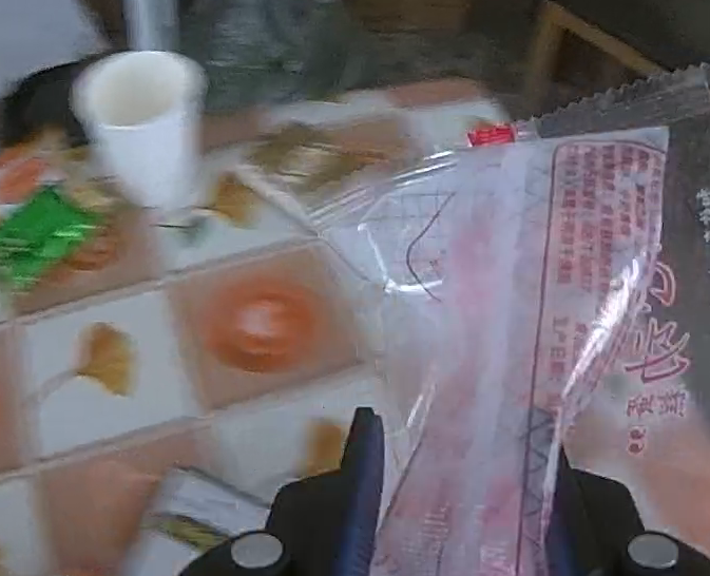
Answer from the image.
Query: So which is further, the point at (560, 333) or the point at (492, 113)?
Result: point at (492, 113)
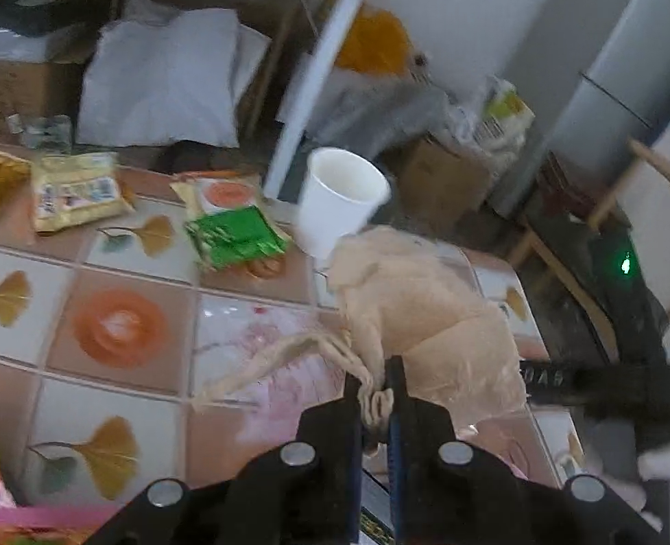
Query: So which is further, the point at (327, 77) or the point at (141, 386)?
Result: point at (327, 77)
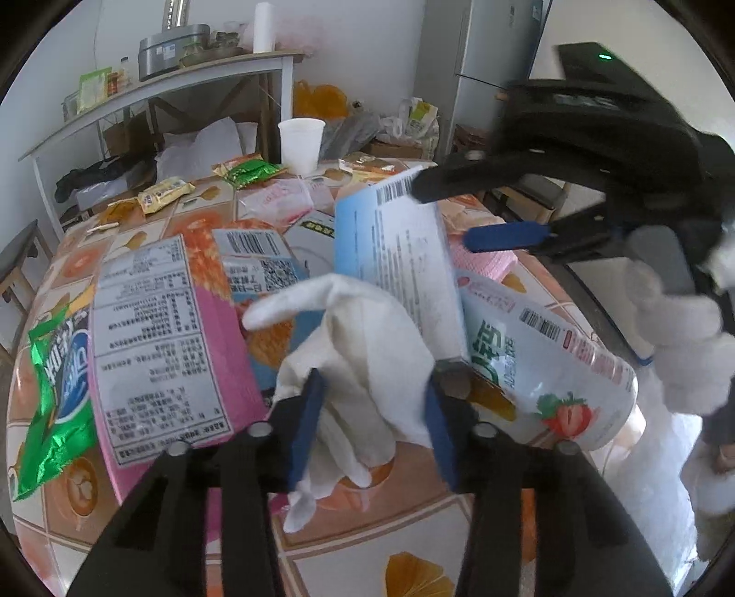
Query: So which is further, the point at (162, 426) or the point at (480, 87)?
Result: point at (480, 87)
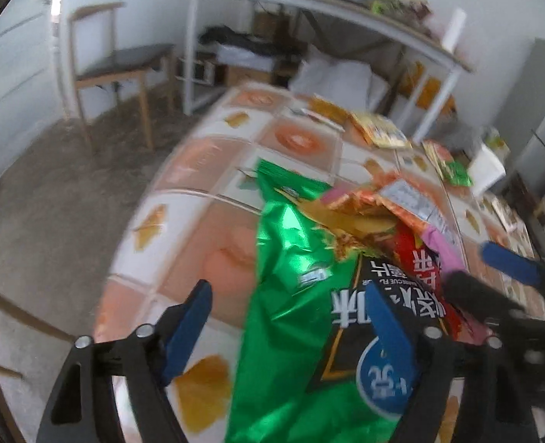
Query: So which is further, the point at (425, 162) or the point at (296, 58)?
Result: point at (296, 58)
